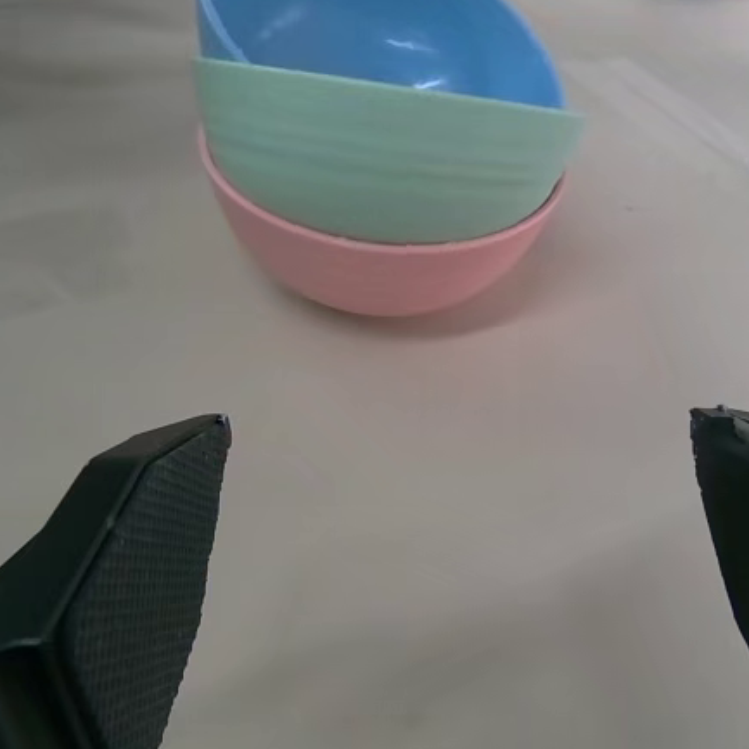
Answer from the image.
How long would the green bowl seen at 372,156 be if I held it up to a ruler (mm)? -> About 107 millimetres.
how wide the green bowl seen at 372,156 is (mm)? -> About 45 millimetres.
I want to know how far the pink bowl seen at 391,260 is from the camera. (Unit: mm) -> About 206 millimetres.
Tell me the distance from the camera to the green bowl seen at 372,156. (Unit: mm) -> About 186 millimetres.
